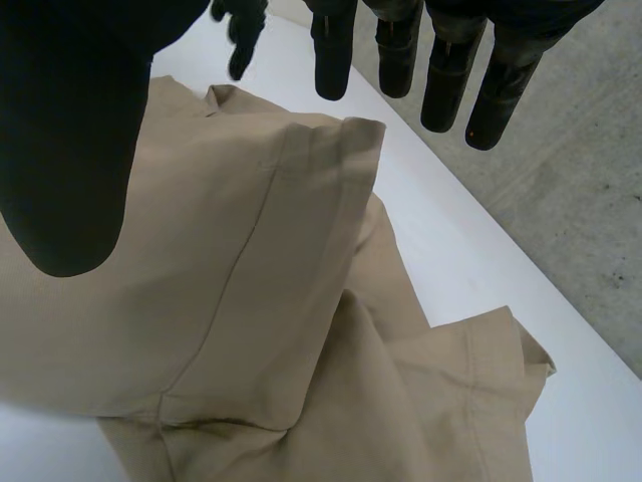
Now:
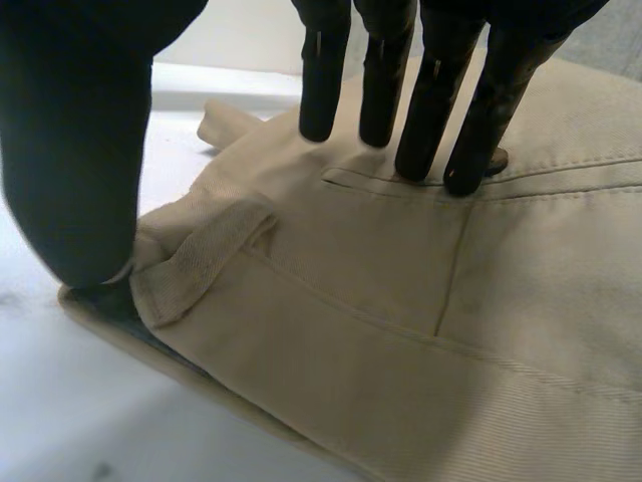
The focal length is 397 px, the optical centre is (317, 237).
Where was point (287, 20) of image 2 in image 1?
out of view
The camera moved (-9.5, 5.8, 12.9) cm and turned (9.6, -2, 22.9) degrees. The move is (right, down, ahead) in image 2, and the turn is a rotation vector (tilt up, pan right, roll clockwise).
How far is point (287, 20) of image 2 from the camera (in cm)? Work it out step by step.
Match in image 1: out of view, so can't triangulate
Depth by eye ≈ 77.0 cm
